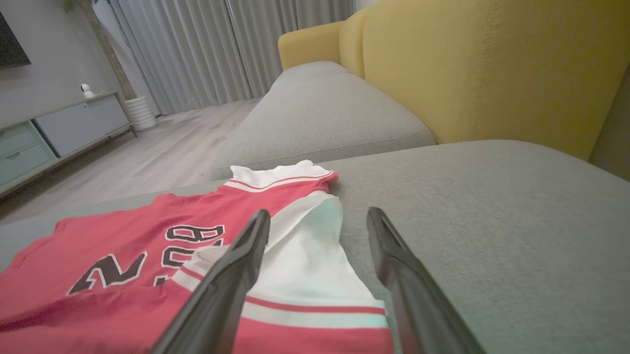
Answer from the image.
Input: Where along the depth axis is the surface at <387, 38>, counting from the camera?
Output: The surface at <387, 38> sits about 880 millimeters away.
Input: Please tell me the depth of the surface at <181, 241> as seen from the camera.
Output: 244 millimeters or so.
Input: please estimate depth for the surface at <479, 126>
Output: I'd estimate 473 millimeters.
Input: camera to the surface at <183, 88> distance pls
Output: 3448 millimeters.
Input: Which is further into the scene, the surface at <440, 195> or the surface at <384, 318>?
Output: Probably the surface at <440, 195>.
